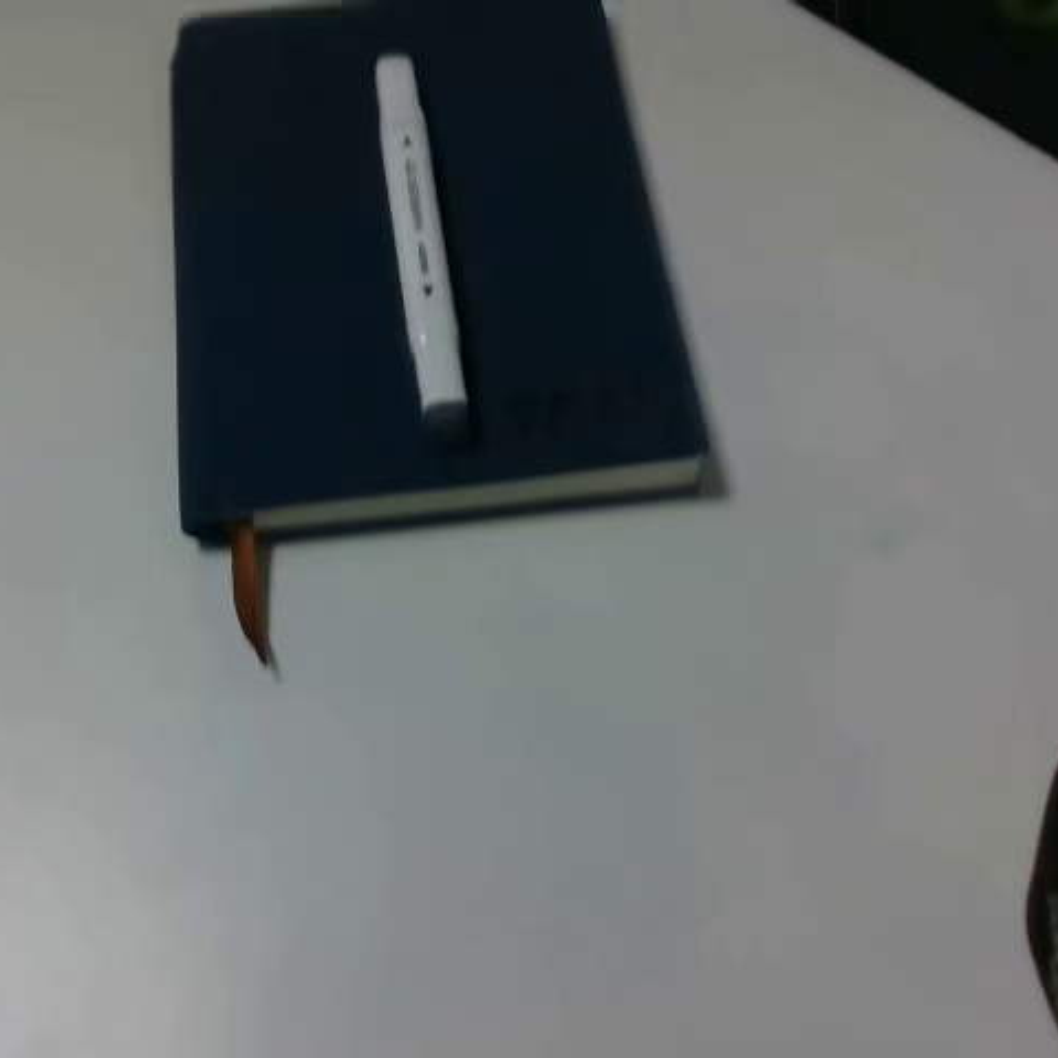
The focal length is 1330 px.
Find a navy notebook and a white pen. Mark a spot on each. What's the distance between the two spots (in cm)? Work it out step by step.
Navy notebook: pixel (303, 435), depth ~ 39.7 cm
White pen: pixel (428, 309), depth ~ 40.1 cm
Gap in the image plane ~ 5.3 cm
Depth gap = 40.1 - 39.7 = 0.4 cm
Distance = sqrt(gap in the image plane**2 + depth gap**2) = sqrt(5.3**2 + 0.4**2) = 5.3 cm
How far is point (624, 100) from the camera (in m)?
0.461
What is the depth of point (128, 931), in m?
0.343
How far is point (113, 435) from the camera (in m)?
0.423
